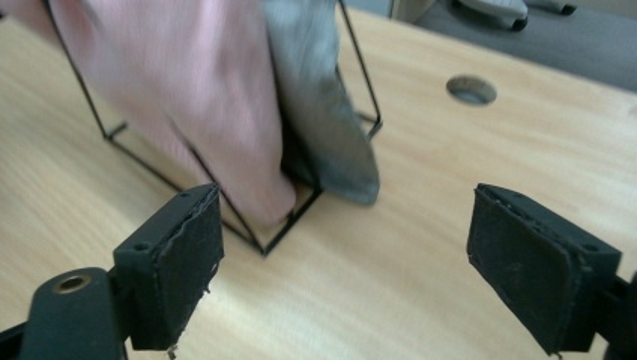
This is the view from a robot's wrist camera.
### Is the spot at pixel <425, 116> less than 230 mm out from the lens? (yes/no)
no

### What's the camera depth reading for the caps at <181, 90>? In millimetres, please. Answer in a sentence.
The estimated depth of the caps at <181, 90> from the camera is 154 mm.

### I'd like the distance from the camera to the spot at pixel <481, 333>. In millimetres, please. Answer in a sentence.
The spot at pixel <481, 333> sits 185 mm from the camera.

### What is the true 3D distance from the spot at pixel <573, 108> to the caps at <181, 90>? In millimetres, please. Answer in a sentence.
In the real scene, the spot at pixel <573, 108> and the caps at <181, 90> are separated by 347 mm, point to point.

### Does the spot at pixel <469, 140> fall at a range of less than 190 mm from the camera? (yes/no)
no

### Depth estimate for the spot at pixel <289, 275>, please. In millimetres, please. Answer in a sentence.
The range from the camera to the spot at pixel <289, 275> is 210 mm.

### Looking at this photo, what's the depth of the spot at pixel <549, 159>? In millimetres, please. Answer in a sentence.
Along the camera's viewing axis, the spot at pixel <549, 159> is 271 mm out.

### Estimate the camera's range to the spot at pixel <573, 108>. In millimetres, please. Answer in a sentence.
The photo places the spot at pixel <573, 108> at a depth of 310 mm.

